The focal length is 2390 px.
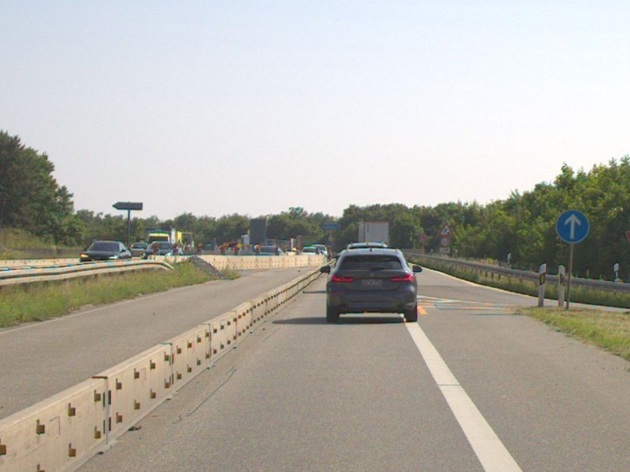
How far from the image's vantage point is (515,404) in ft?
74.1

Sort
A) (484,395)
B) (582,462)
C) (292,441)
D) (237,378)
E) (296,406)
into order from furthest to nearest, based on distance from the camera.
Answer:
(237,378), (484,395), (296,406), (292,441), (582,462)

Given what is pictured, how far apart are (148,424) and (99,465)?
3115 millimetres

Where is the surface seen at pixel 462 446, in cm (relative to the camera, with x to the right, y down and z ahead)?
(111, 158, 1798)

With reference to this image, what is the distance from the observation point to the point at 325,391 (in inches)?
958

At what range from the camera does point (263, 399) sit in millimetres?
23004

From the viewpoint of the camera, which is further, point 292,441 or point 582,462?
point 292,441

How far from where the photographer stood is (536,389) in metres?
25.0

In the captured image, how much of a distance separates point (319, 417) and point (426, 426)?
1175mm

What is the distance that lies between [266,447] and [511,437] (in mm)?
2070

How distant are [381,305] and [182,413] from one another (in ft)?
80.2

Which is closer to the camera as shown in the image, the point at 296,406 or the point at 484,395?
the point at 296,406

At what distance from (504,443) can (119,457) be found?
3090mm

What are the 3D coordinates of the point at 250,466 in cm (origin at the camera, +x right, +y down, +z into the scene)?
(-44, 156, 1631)

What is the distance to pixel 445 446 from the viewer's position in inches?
708

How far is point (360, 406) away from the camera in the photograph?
22101 millimetres

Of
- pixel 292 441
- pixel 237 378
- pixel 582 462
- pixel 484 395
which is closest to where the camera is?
pixel 582 462

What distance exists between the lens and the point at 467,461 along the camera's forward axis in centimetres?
1659

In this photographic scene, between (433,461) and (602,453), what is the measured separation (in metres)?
1.53

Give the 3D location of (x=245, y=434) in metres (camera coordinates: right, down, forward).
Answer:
(-0.55, 1.56, 18.95)

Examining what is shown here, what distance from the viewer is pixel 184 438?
1837cm

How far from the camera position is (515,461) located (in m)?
16.6

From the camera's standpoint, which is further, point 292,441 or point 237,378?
point 237,378
